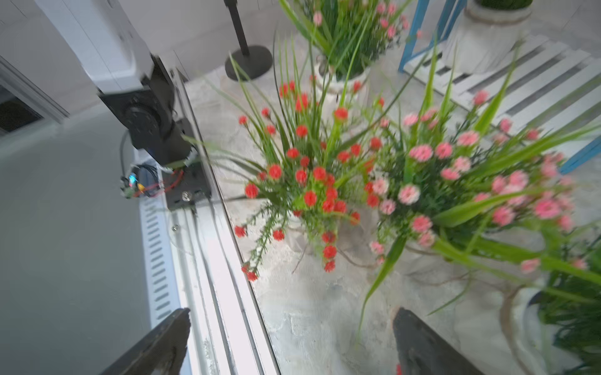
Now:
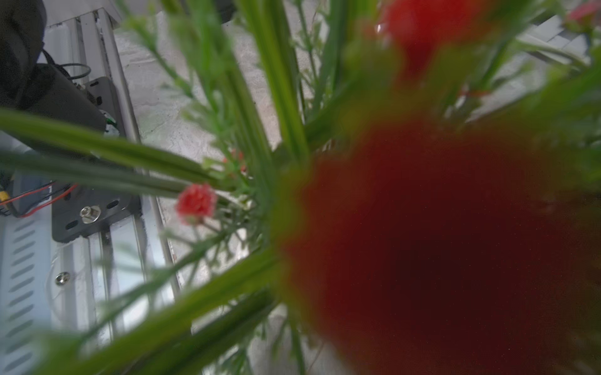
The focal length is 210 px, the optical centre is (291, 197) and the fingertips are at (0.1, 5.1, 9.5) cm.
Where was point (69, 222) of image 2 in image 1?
[175, 200]
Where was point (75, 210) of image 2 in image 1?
[177, 194]
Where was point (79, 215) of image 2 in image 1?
[181, 195]
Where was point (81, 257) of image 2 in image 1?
[182, 218]
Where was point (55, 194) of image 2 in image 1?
[165, 187]
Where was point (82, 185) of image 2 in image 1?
[180, 181]
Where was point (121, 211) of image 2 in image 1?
[202, 195]
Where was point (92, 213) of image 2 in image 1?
[187, 195]
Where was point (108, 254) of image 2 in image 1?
[195, 218]
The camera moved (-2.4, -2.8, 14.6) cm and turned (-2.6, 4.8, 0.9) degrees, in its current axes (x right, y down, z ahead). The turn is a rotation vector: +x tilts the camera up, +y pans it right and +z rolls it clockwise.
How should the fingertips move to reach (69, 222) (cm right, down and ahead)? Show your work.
In image 1: (175, 200)
Lens distortion: small
With the camera's turn undone = (175, 200) rotated by (2.6, -4.8, -0.9) degrees = (151, 192)
Parallax in x = 151 − 69 = 82 px
Pixels from centre = 151 − 291 = -140 px
Depth = (focal length × move right − pixels from centre × move ahead) ÷ parallax = (210 × (-2.4) − (-140) × 14.6) ÷ 82 = (-504 − (-2044)) ÷ 82 = 1540 ÷ 82 = 18.8 cm
Right of the camera ≈ -19.9 cm
Down from the camera ≈ 2.0 cm
From the fingertips = (right, down, depth) − fingertips = (-19.9, 2.0, 18.8) − (0.1, 5.1, 9.5) = (-20.0, -3.1, 9.3) cm
Between the fingers? no
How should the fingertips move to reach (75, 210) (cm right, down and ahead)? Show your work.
In image 1: (177, 194)
Lens distortion: small
With the camera's turn undone = (177, 194) rotated by (2.6, -4.8, -0.9) degrees = (153, 186)
Parallax in x = 153 − 75 = 78 px
Pixels from centre = 153 − 291 = -138 px
Depth = (focal length × move right − pixels from centre × move ahead) ÷ parallax = (210 × (-2.4) − (-138) × 14.6) ÷ 78 = (-504 − (-2014.8)) ÷ 78 = 1510.8 ÷ 78 = 19.4 cm
Right of the camera ≈ -20.0 cm
Down from the camera ≈ 1.0 cm
From the fingertips = (right, down, depth) − fingertips = (-20.0, 1.0, 19.4) − (0.1, 5.1, 9.5) = (-20.1, -4.1, 9.9) cm
Between the fingers? no
